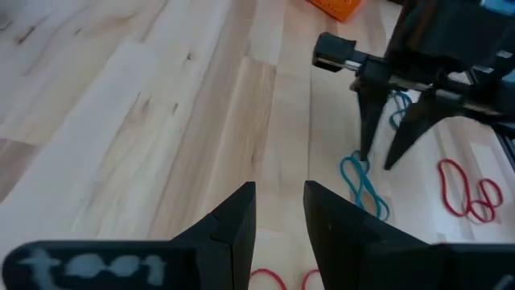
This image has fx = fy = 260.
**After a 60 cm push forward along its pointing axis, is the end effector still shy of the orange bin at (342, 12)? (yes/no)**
no

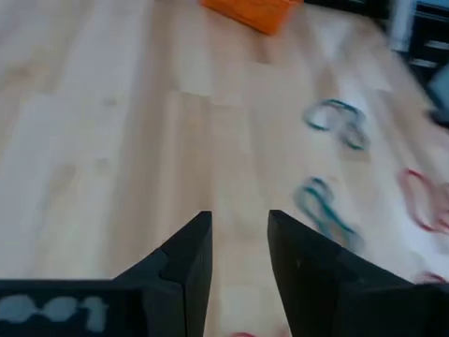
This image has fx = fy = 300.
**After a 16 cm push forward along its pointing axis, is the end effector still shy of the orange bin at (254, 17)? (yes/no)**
yes

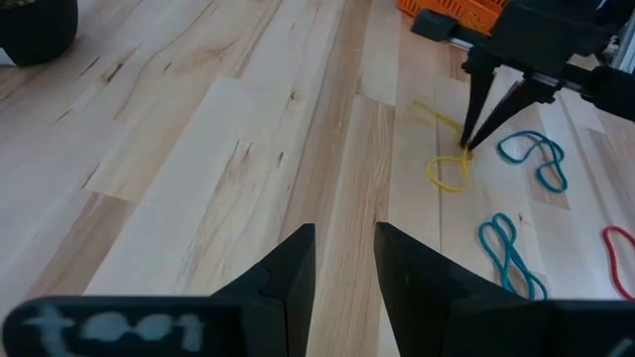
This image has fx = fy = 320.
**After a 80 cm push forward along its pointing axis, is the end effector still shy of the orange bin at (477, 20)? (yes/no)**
no

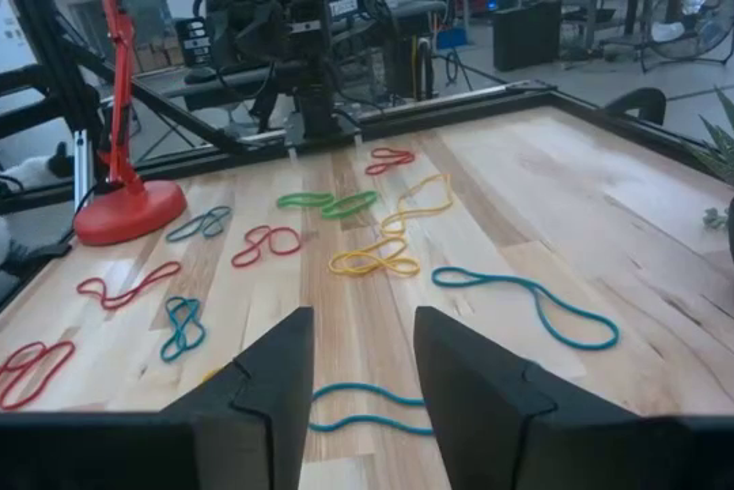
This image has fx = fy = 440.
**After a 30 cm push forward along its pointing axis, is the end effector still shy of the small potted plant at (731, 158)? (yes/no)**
no

